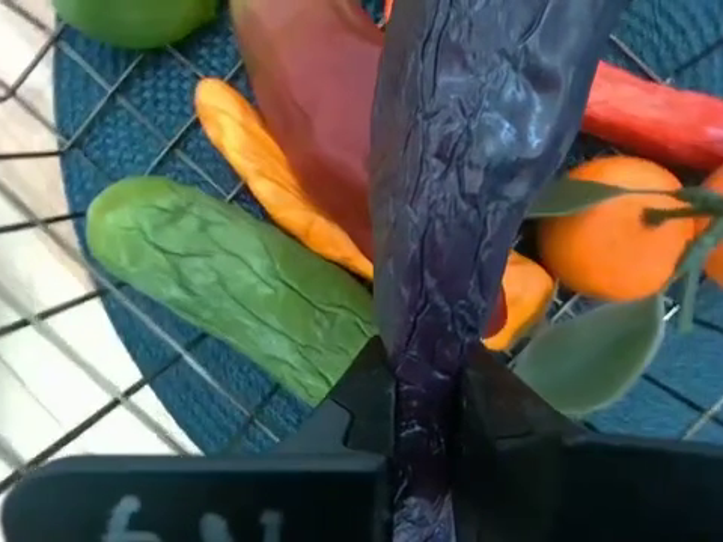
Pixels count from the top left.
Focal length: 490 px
Question: Tell me how far into the scene the surface at column 155, row 166 sits, measured from the camera. Measure in centimetres.
Answer: 17.8

Question: Guess how far the purple eggplant at pixel column 470, row 181 is from the lens. Measure in centimetres.
Answer: 7.3

Question: please estimate depth for the surface at column 538, row 76
Measure in centimetres.
Answer: 6.8

Question: Camera-to-surface at column 686, row 157 range, in centimetres?
Answer: 14.9

